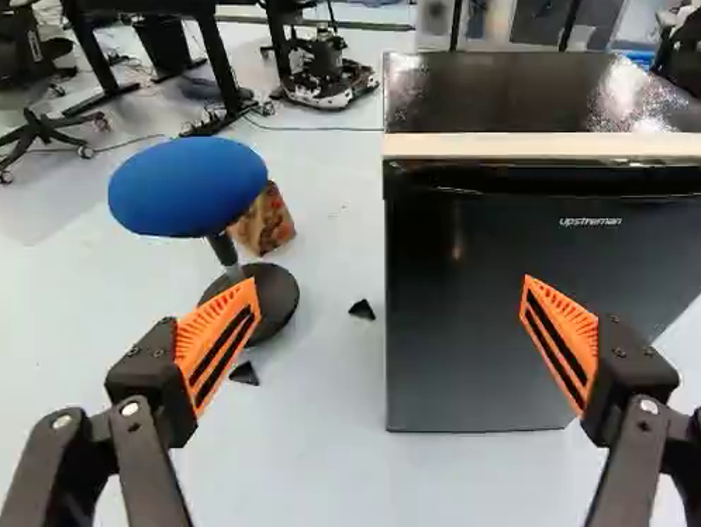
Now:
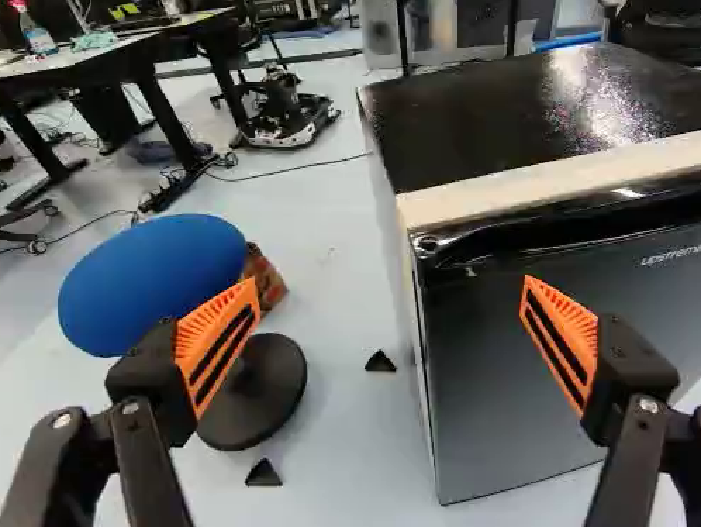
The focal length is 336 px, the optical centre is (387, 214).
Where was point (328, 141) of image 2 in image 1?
[362, 109]
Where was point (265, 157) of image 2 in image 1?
[300, 112]
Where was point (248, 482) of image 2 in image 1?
[231, 377]
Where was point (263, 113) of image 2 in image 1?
[307, 71]
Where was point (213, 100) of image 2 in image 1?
[262, 50]
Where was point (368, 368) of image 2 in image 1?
[351, 311]
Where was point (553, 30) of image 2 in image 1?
[611, 42]
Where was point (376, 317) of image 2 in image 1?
[368, 272]
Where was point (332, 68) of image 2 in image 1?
[382, 40]
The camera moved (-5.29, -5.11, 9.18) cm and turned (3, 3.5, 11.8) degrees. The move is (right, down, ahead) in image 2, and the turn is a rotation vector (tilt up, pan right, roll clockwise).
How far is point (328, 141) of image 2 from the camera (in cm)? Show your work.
Match in image 1: (362, 109)
Lens distortion: small
Without the rotation = (362, 109) rotated by (-3, -3.5, -11.8) degrees = (323, 136)
Parallax in x = 323 - 328 = -5 px, too small to triangulate
Depth by eye ~ 219.1 cm
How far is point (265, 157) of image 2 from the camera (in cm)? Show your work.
Match in image 1: (300, 112)
Lens distortion: small
Without the rotation = (300, 112) rotated by (-3, -3.5, -11.8) degrees = (262, 151)
Parallax in y = 151 - 157 = -6 px, too small to triangulate
Depth by eye ~ 214.8 cm
